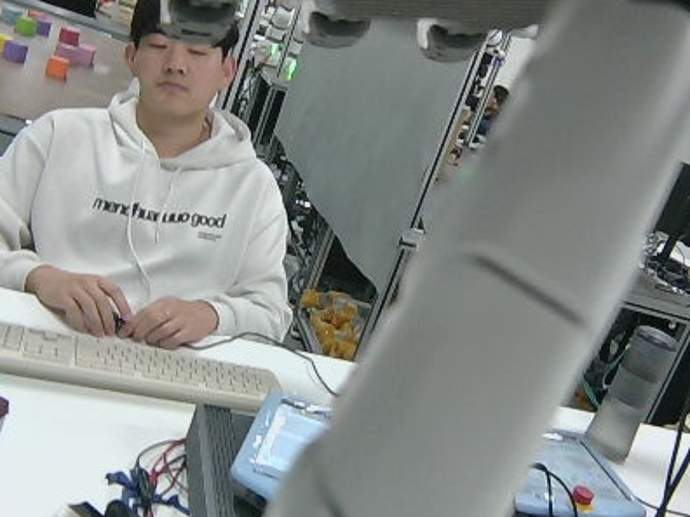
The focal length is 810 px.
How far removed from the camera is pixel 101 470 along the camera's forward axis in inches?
35.88

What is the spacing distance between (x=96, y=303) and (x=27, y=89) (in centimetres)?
151.3

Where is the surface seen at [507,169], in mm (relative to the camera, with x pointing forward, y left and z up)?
(125, -26, 14)

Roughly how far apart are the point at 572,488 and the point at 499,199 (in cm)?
115.6

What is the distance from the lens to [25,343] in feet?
3.487

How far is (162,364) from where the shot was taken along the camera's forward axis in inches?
44.27

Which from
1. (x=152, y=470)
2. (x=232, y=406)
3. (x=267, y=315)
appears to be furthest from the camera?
(x=267, y=315)

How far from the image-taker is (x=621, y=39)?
0.386ft

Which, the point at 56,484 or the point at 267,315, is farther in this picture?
the point at 267,315

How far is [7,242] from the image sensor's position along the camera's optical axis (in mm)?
1401

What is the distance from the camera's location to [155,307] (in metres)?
1.219

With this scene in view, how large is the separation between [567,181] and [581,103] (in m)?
0.012

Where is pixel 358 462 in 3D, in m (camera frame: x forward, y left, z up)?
(0.134, -0.002, -0.033)

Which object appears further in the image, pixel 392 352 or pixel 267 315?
pixel 267 315

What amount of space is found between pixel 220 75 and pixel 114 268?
0.413 meters

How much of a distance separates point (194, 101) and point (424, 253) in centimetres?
142.6

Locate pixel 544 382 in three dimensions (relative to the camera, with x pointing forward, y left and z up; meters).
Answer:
(0.128, -0.032, -0.020)

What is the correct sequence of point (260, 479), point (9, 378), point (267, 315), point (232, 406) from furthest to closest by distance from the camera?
1. point (267, 315)
2. point (232, 406)
3. point (9, 378)
4. point (260, 479)

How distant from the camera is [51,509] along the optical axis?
831 mm

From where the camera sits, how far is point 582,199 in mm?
121

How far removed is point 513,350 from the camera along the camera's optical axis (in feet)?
0.411

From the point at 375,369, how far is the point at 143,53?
1448mm

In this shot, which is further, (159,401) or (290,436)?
(159,401)
